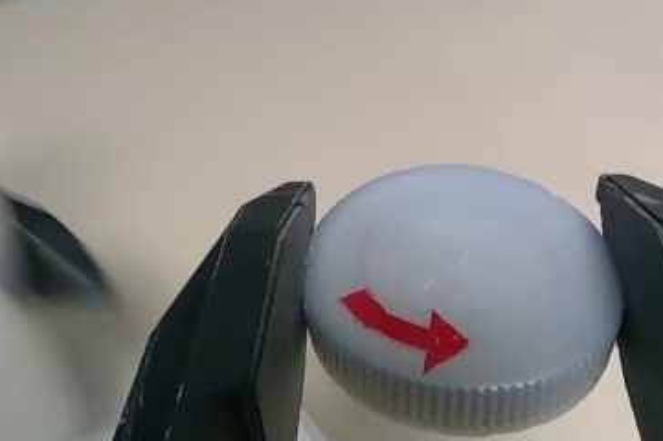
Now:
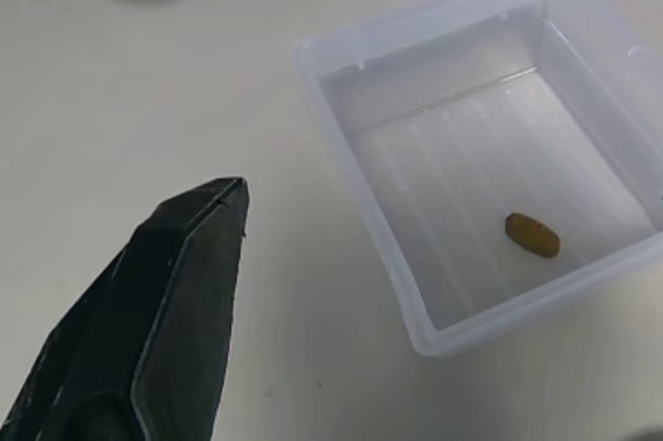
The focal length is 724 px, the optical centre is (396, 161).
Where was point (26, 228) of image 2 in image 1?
out of view
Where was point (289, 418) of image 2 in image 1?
out of view
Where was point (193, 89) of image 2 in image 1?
out of view
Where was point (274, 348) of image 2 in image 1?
out of view
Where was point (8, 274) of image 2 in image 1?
out of view
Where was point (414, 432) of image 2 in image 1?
out of view
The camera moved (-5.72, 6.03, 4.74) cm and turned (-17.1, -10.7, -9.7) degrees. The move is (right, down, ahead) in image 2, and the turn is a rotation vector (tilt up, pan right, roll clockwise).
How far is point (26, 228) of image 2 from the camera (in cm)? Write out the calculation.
Match in image 1: out of view, so can't triangulate
Depth ≈ 25.0 cm
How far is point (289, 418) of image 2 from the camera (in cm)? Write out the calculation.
Match in image 1: out of view, so can't triangulate
Depth ≈ 20.2 cm
